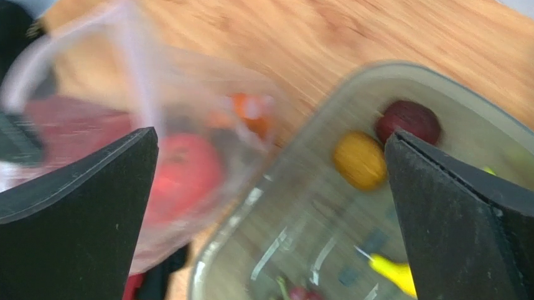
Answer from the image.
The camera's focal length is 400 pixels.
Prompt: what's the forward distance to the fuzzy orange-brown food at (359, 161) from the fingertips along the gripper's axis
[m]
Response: 0.138 meters

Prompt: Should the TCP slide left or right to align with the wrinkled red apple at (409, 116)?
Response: right

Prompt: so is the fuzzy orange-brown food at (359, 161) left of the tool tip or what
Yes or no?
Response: no

